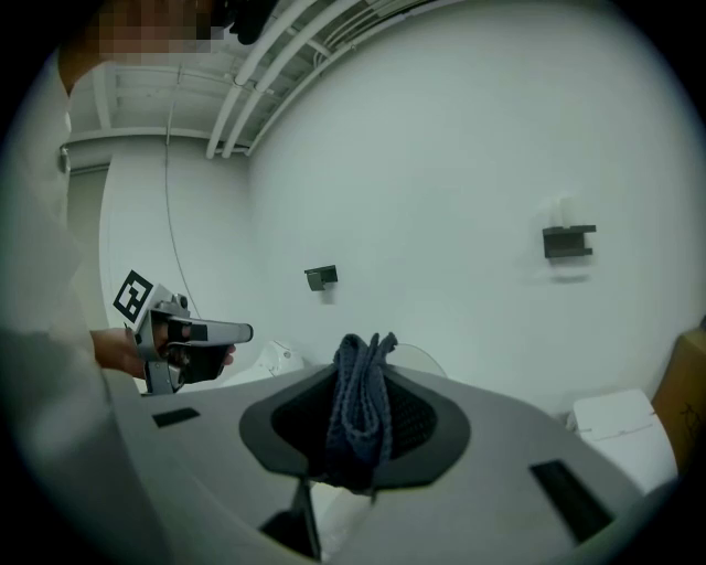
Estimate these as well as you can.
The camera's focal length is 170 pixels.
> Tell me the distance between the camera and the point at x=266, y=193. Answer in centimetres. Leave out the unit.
131.7
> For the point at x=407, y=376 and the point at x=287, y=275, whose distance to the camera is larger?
point at x=287, y=275
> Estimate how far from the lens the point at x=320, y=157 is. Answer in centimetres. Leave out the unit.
89.3
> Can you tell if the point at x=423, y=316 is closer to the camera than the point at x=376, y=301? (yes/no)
Yes
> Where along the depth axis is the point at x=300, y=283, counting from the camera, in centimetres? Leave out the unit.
120.3
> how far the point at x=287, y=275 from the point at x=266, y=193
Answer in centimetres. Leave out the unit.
80.8
